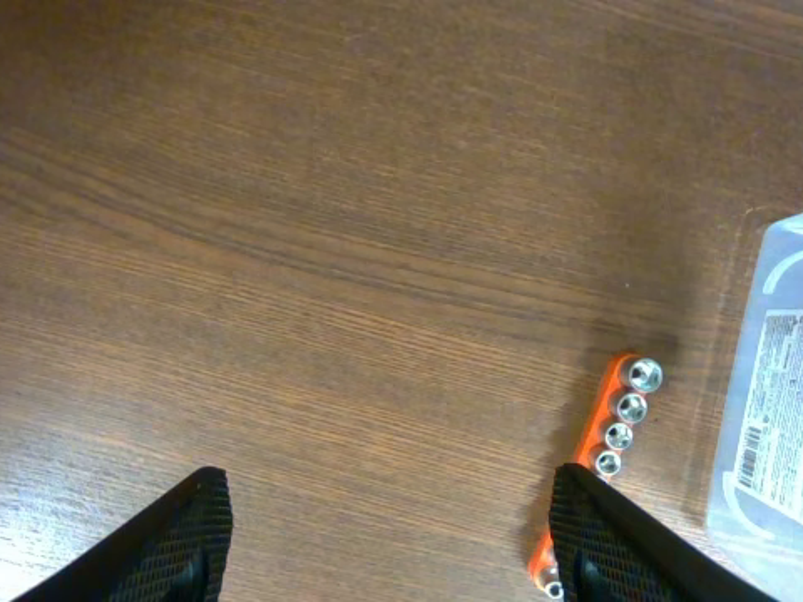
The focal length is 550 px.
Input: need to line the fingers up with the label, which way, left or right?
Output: right
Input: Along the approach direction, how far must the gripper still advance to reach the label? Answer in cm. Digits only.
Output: 11.4
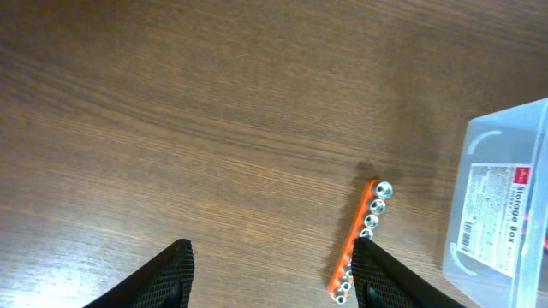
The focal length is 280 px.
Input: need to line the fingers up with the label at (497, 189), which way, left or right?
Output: right
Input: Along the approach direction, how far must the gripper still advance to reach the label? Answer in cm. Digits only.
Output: 10.5
